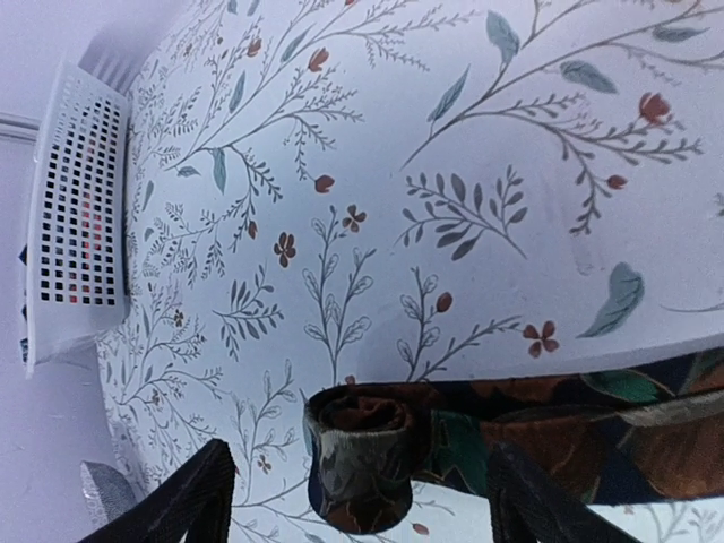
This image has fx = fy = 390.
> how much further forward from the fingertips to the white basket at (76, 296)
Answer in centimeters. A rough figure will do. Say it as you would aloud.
Seventeen centimetres
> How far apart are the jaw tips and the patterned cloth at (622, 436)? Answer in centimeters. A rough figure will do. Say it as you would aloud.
Eight centimetres
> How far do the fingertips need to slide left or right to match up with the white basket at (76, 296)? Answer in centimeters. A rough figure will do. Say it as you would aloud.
Left twenty-five centimetres
